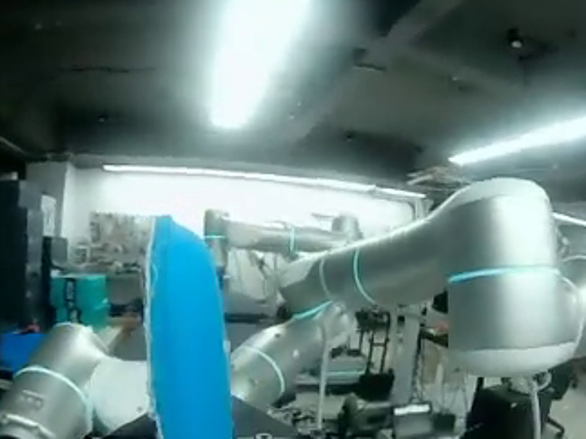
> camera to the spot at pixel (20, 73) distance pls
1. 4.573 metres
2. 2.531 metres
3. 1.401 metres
2. 2.531 metres
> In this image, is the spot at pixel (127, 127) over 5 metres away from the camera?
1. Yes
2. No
2. No
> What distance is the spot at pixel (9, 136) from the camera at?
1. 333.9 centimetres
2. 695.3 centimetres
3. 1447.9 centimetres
1. 333.9 centimetres
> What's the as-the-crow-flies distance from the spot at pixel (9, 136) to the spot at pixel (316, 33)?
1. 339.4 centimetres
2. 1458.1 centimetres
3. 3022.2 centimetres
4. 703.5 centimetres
1. 339.4 centimetres
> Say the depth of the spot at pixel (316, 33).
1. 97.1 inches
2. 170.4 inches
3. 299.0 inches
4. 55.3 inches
1. 97.1 inches
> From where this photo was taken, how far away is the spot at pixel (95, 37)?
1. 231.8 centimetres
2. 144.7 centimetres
1. 231.8 centimetres
